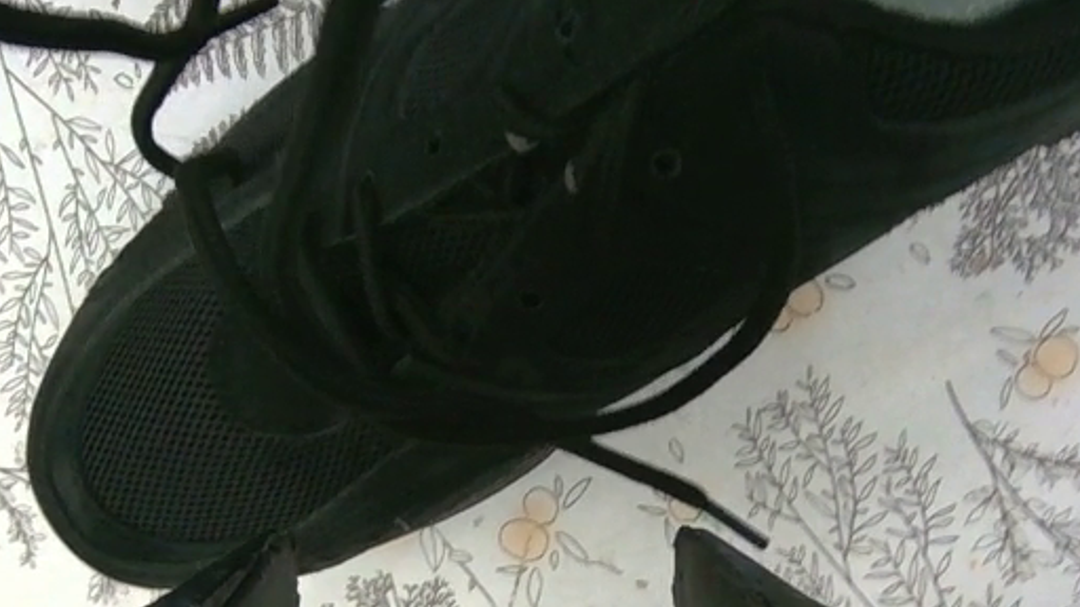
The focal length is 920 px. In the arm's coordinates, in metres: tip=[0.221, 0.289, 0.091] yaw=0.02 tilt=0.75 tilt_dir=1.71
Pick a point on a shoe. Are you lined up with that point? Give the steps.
Shoe: at (574, 150)
Spot straight below the gripper: (517, 479)
Gap right in the image ≈ 0.015 m
Gap up in the image ≈ 0.061 m
Image right, in the arm's axes = (cos(yaw), sin(yaw)) = (cos(0.02), sin(0.02)) = (1.000, 0.020)
Image up, in the arm's axes = (-sin(yaw), cos(yaw)) = (-0.020, 1.000)
Move = gap right · image right + gap up · image up = 0.015 · (1.000, 0.020) + 0.061 · (-0.020, 1.000) = (0.014, 0.061) m
New position = tip + move = (0.221, 0.289) + (0.014, 0.061) = (0.235, 0.350) m
Distance to move = √(0.014² + 0.061²) = 0.063 m
Lined up (within 0.02 m)? 0.063 ≥ 0.02, so no
